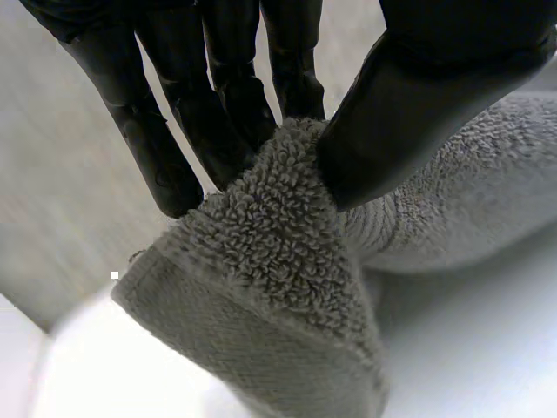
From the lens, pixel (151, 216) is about 0.668 meters away.
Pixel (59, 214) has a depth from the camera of 0.595 meters.
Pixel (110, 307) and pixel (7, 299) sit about 0.184 meters from each other.
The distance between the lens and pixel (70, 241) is 0.613 meters.
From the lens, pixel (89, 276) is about 0.639 meters away.
